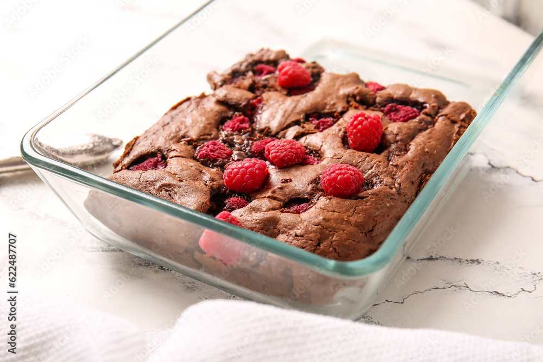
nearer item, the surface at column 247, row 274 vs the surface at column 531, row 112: The surface at column 247, row 274.
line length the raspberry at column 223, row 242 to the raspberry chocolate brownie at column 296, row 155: 75 millimetres.
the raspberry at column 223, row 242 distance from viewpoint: 335 millimetres.
